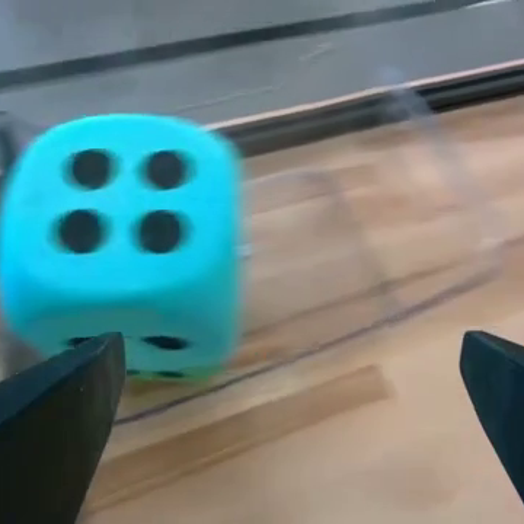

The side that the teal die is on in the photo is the left.
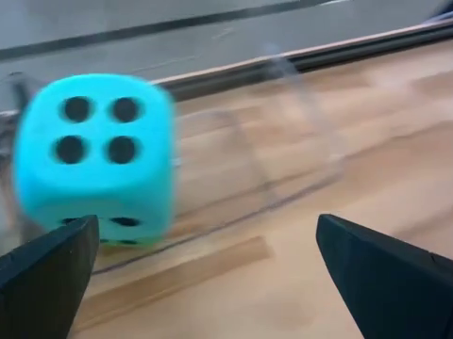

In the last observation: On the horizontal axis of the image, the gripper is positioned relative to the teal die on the right.
